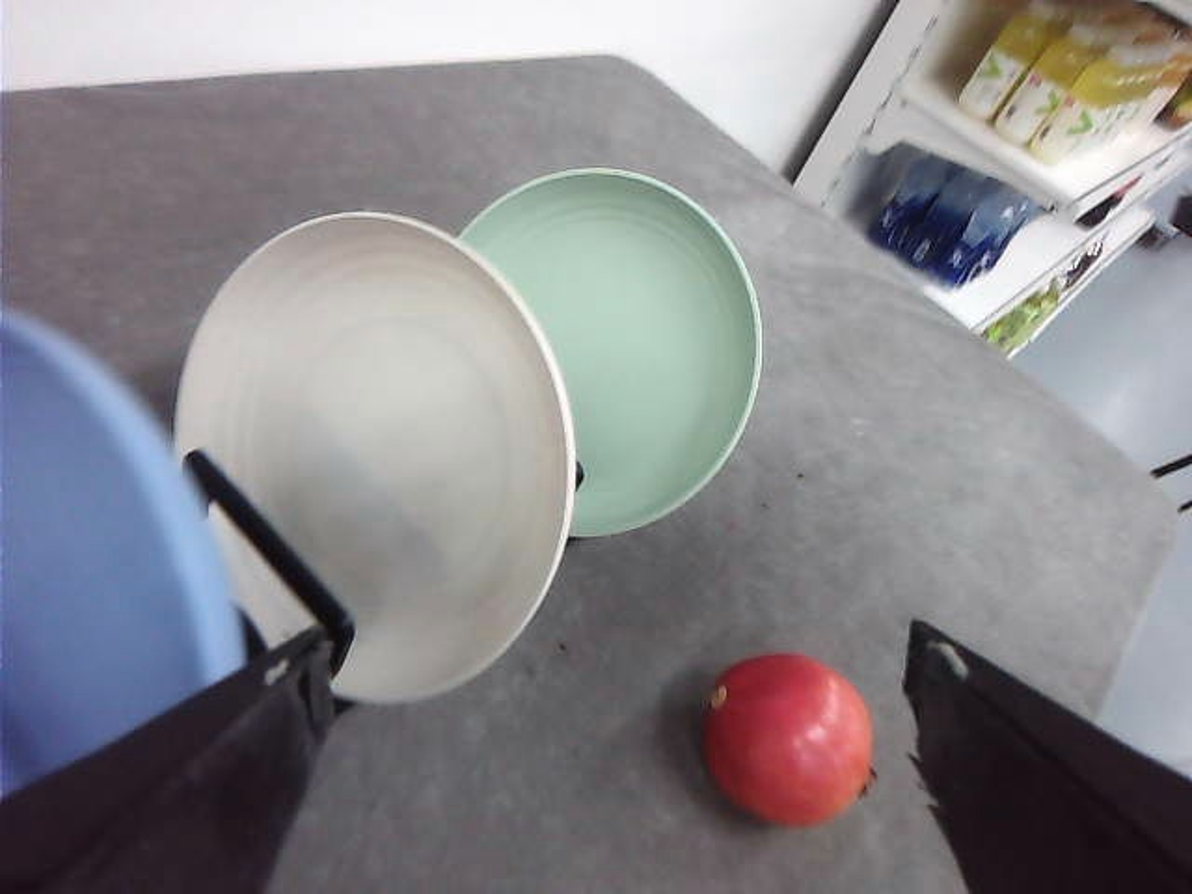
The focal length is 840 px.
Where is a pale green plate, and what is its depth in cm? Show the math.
Pixel: (630, 278)
Edges: (573, 172), (694, 495)
Apparent span = √((694 - 573)² + (495 - 172)²) = 345 px
True span ≈ 19.7 cm
Distance = focal length · true span / apparent span = 840 · 19.7 / 345 = 48.0 cm
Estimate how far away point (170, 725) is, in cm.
9.5
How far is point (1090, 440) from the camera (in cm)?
83.5
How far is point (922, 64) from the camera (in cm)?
151.9
